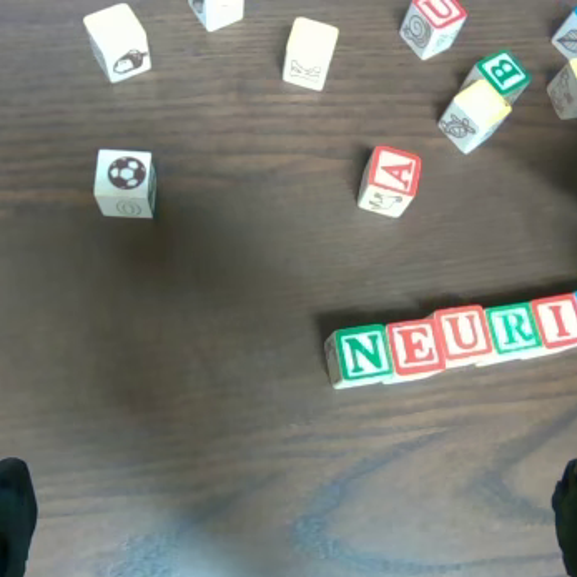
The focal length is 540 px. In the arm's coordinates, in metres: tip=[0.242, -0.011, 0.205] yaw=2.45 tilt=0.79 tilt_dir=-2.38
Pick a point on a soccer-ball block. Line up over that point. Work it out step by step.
Soccer-ball block: pixel (125, 180)
Going straight down, the gripper lands at: (239, 486)
Offset right in the image ≈ -0.073 m
Offset up in the image ≈ 0.164 m
Image right, in the arm's axes = (cos(yaw), sin(yaw)) = (cos(2.45), sin(2.45)) = (-0.770, 0.638)
Image up, in the arm's axes = (-sin(yaw), cos(yaw)) = (-0.638, -0.770)
Move = offset right × image right + offset up × image up = -0.073 × (-0.770, 0.638) + 0.164 × (-0.638, -0.770) = (-0.048, -0.173) m
New position = tip + move = (0.242, -0.011) + (-0.048, -0.173) = (0.194, -0.184) m
Distance to move = √((-0.048)² + (-0.173)²) = 0.180 m
Lined up already (within 0.02 m)? 0.180 ≥ 0.02, so no
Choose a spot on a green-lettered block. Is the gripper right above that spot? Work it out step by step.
Green-lettered block: pixel (358, 348)
Going straight down, the gripper lands at: (239, 486)
Offset right in the image ≈ 0.062 m
Offset up in the image ≈ 0.073 m
Image right, in the arm's axes = (cos(yaw), sin(yaw)) = (cos(2.45), sin(2.45)) = (-0.770, 0.638)
Image up, in the arm's axes = (-sin(yaw), cos(yaw)) = (-0.638, -0.770)
Move = offset right × image right + offset up × image up = 0.062 × (-0.770, 0.638) + 0.073 × (-0.638, -0.770) = (-0.094, -0.017) m
New position = tip + move = (0.242, -0.011) + (-0.094, -0.017) = (0.148, -0.028) m
Distance to move = √((-0.094)² + (-0.017)²) = 0.096 m
Lined up (within 0.02 m)? 0.096 ≥ 0.02, so no
